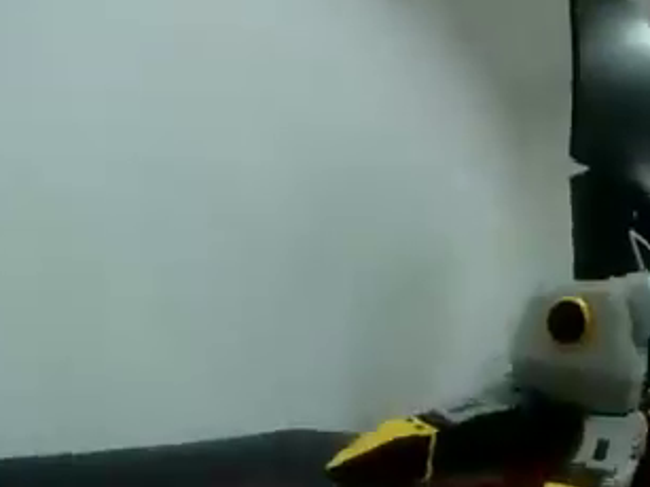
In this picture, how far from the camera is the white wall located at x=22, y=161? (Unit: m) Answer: about 0.447 m
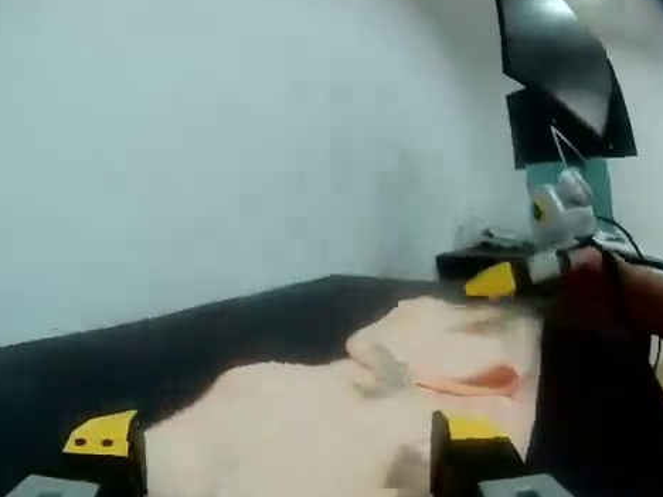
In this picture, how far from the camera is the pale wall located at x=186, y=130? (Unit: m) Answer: about 0.510 m
